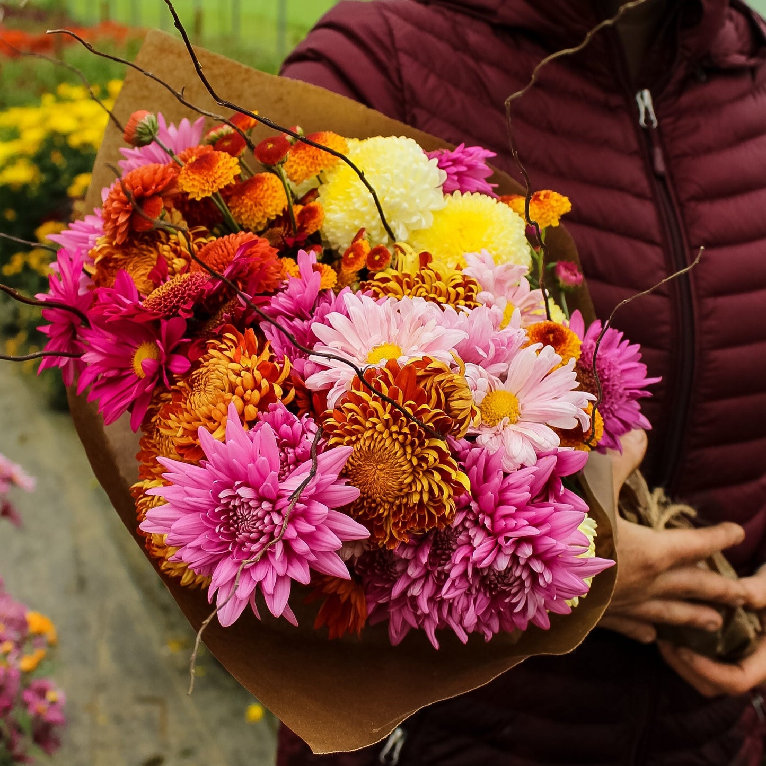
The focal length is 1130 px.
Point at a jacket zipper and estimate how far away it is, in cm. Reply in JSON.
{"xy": [681, 293], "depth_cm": 91.5}
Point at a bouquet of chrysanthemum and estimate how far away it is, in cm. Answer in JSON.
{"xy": [344, 404], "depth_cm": 53.0}
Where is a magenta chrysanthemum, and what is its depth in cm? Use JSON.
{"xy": [256, 514], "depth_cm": 52.3}
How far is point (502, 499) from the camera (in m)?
0.545
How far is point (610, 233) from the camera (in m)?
0.915
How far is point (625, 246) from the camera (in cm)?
91.4
